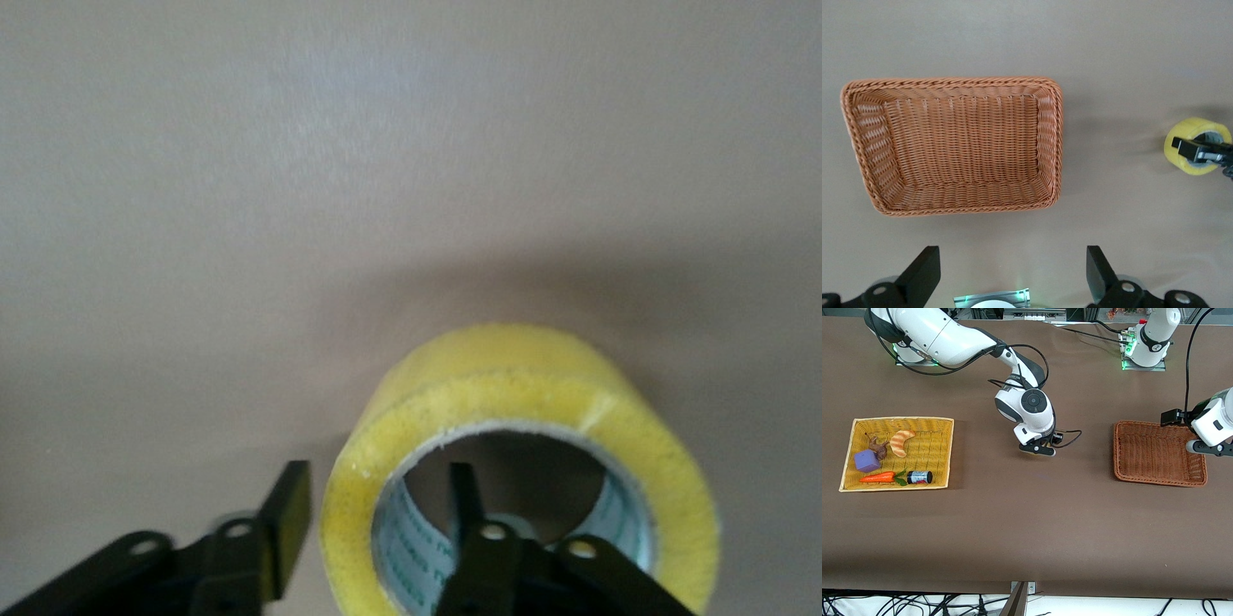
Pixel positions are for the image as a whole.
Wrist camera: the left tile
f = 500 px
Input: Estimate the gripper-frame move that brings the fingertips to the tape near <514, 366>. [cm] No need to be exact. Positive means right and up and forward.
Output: +4, +5, -3
